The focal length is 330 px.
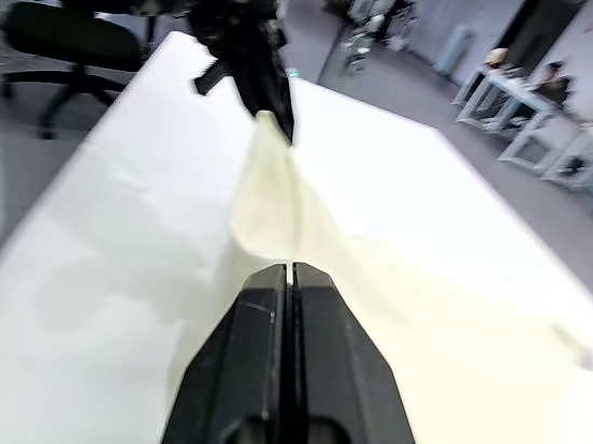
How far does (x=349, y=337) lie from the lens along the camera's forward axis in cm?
6.3

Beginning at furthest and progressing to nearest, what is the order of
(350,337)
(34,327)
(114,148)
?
1. (114,148)
2. (34,327)
3. (350,337)

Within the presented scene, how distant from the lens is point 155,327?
8.69 inches

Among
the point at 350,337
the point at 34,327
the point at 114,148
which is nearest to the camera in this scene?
the point at 350,337

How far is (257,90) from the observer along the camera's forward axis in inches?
9.67

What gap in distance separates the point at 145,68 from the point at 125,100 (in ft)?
0.408

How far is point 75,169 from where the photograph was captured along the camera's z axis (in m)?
0.313

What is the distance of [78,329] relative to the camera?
20.1 centimetres

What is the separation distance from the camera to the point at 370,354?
0.062m

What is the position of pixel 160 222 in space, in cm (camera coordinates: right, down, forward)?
(-12.5, 0.1, 29.8)

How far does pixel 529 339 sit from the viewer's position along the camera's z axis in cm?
36.1

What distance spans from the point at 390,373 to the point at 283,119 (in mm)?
219

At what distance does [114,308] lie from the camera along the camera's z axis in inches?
8.70

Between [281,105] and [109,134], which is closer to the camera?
[281,105]

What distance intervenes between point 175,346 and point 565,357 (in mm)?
418

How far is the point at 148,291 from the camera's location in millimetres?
240

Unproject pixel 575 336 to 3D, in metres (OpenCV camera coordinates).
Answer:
(0.349, 0.143, 0.400)

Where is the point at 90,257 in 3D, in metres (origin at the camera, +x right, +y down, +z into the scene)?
(-0.156, 0.028, 0.245)

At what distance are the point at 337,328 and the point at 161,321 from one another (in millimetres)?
199

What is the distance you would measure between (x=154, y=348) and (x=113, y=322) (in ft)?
0.109

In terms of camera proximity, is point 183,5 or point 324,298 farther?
point 183,5
